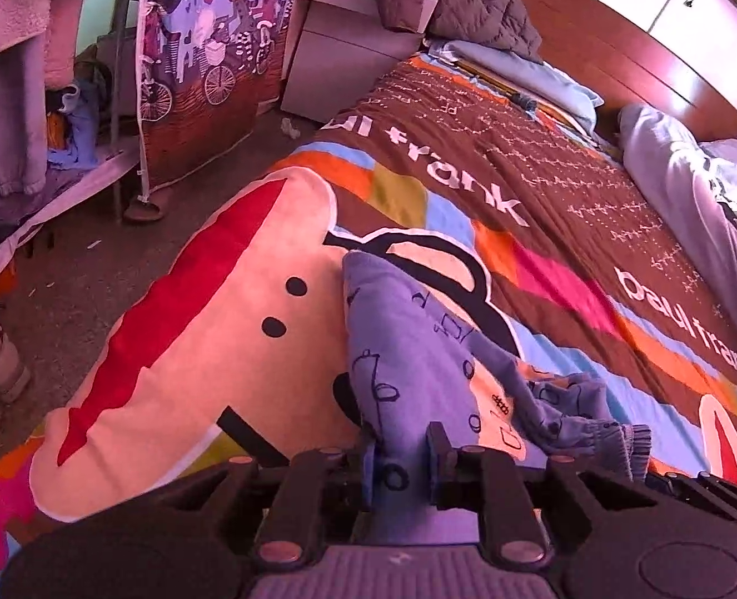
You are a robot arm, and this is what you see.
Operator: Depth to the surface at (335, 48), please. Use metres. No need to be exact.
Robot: 1.22 m
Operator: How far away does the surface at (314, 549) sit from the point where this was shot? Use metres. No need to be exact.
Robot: 0.06 m
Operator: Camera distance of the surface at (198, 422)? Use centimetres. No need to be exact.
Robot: 17 cm
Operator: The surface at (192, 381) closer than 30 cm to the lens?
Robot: yes
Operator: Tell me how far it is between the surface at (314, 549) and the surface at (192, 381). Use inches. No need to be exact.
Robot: 6 in
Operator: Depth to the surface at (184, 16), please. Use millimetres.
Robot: 555 mm
